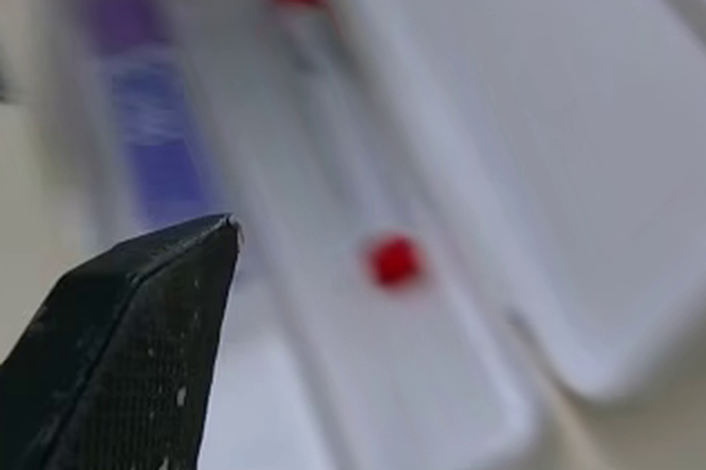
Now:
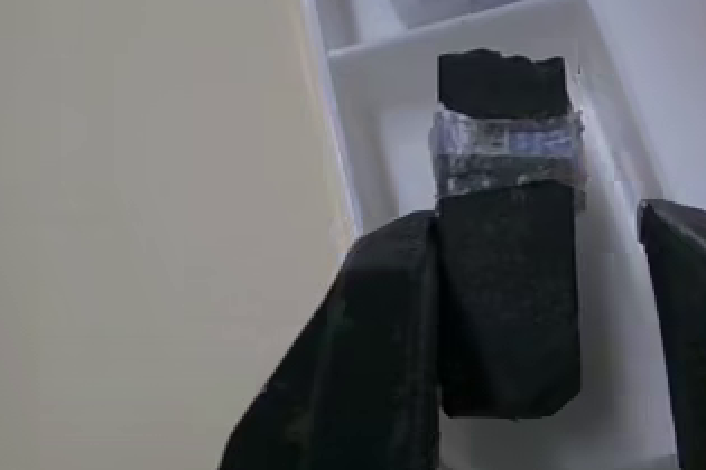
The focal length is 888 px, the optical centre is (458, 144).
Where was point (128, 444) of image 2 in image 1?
out of view
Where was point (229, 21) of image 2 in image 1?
hidden
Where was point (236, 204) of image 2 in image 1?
hidden
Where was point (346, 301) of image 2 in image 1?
on the gripper
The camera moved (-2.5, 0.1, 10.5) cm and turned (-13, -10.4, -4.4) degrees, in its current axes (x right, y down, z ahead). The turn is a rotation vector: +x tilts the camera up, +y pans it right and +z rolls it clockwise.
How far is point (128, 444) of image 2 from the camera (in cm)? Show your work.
Match in image 1: out of view, so can't triangulate
Estimated depth: about 11.9 cm
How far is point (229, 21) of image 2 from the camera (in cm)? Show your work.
Match in image 1: hidden, so can't triangulate
Estimated depth: about 14.6 cm
